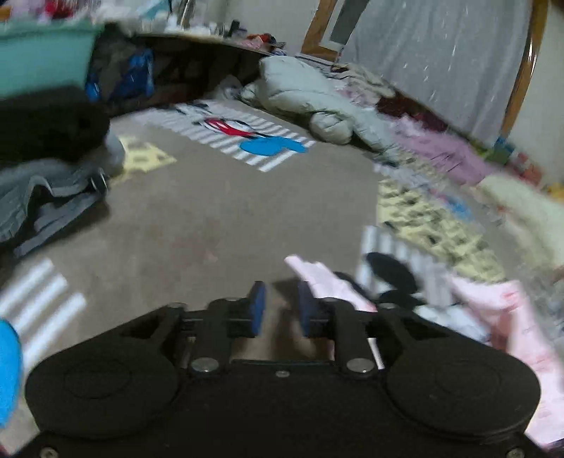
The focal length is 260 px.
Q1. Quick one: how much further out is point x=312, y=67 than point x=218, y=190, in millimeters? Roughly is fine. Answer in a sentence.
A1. Along the viewing axis, point x=312, y=67 lies beyond point x=218, y=190 by 429 mm.

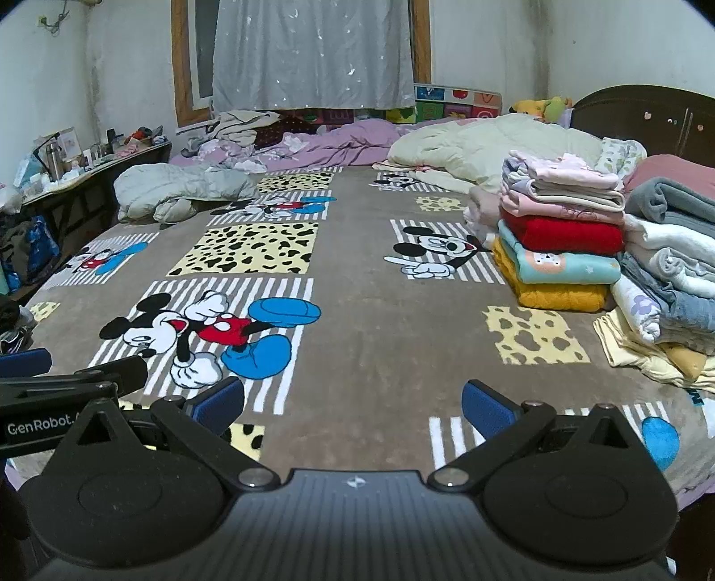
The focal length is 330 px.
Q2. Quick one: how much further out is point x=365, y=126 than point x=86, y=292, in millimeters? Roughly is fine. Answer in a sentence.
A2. Along the viewing axis, point x=365, y=126 lies beyond point x=86, y=292 by 922 mm.

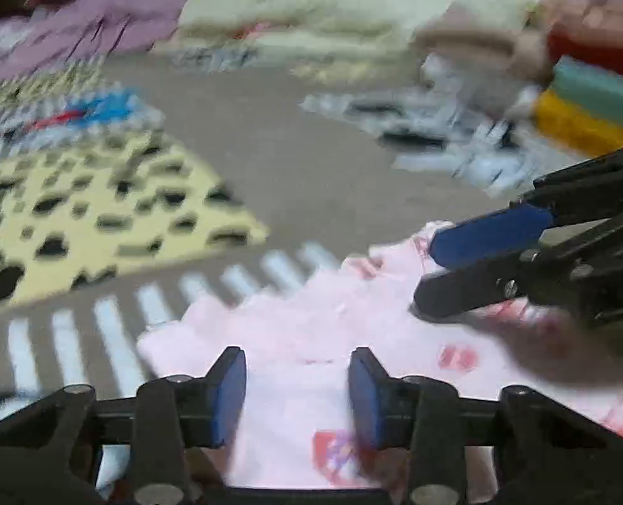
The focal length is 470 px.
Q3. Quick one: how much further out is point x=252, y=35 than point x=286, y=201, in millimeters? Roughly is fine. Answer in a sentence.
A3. Along the viewing axis, point x=252, y=35 lies beyond point x=286, y=201 by 615 mm.

